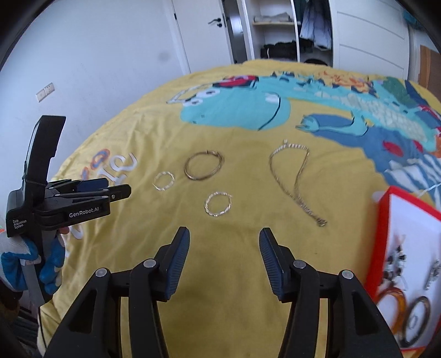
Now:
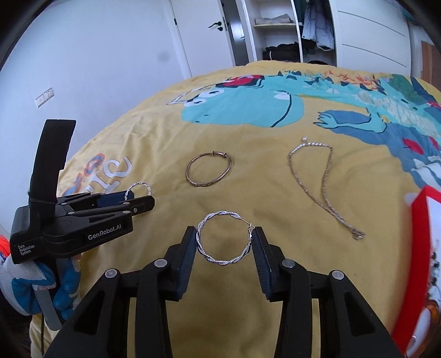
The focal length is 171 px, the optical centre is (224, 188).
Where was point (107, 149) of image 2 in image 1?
[111, 145]
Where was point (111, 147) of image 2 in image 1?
[116, 143]
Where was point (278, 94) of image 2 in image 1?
[269, 97]
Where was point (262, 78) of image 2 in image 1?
[256, 79]
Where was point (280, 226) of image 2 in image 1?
[257, 212]
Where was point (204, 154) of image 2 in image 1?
[200, 152]
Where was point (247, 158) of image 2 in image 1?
[235, 157]
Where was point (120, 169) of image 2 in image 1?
[126, 164]
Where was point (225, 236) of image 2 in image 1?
[215, 219]
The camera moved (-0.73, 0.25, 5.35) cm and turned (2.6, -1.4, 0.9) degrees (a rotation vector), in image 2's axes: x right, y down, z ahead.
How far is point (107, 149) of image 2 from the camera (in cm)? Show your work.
Same point in image 1: (111, 145)
Lens distortion: too large to triangulate
Depth ≈ 39.6 cm
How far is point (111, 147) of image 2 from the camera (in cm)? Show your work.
Same point in image 1: (116, 143)
Lens distortion: too large to triangulate
Depth ≈ 39.6 cm
